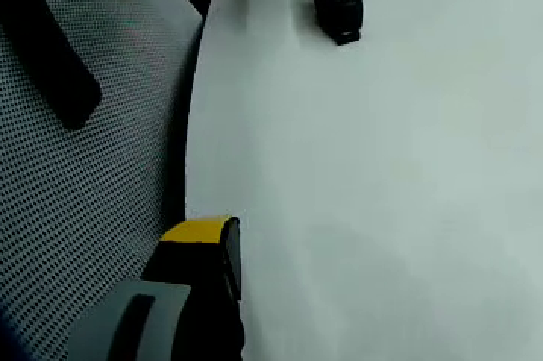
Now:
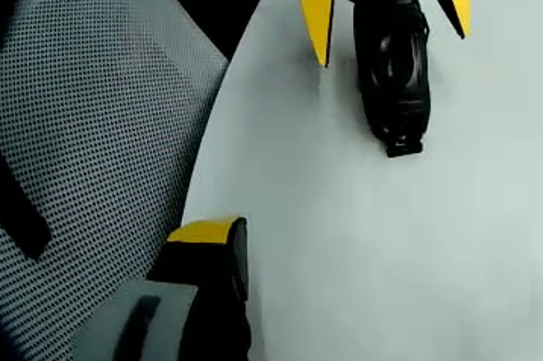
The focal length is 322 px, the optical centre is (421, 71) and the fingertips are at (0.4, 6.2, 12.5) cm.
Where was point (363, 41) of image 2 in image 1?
out of view
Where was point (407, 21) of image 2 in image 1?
out of view
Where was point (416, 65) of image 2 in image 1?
out of view
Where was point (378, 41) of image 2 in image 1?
out of view
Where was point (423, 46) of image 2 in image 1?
out of view
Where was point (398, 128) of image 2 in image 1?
[343, 29]
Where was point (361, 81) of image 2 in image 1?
out of view
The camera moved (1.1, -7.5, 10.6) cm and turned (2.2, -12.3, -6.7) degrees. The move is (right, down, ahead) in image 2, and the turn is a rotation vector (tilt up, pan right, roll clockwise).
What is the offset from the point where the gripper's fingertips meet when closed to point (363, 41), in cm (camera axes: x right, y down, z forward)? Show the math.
Match in image 1: out of view, so can't triangulate
Depth ~ 20.1 cm
Right of the camera = (x - centre x) * depth / focal length = (363 - 421) * 20.1 / 322 = -3.6 cm
Down from the camera = (y - centre y) * depth / focal length = (41 - 71) * 20.1 / 322 = -1.9 cm
From the fingertips = (right, down, depth) - fingertips = (-3.6, -1.9, 20.1) - (0.4, 6.2, 12.5) = (-4.0, -8.1, 7.6) cm
Between the fingers? no
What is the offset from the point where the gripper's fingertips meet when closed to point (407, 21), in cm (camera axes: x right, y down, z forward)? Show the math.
Match in image 1: out of view, so can't triangulate
Depth ~ 19.3 cm
Right of the camera = (x - centre x) * depth / focal length = (407 - 421) * 19.3 / 322 = -0.8 cm
Down from the camera = (y - centre y) * depth / focal length = (21 - 71) * 19.3 / 322 = -3.0 cm
From the fingertips = (right, down, depth) - fingertips = (-0.8, -3.0, 19.3) - (0.4, 6.2, 12.5) = (-1.2, -9.2, 6.8) cm
Between the fingers? no
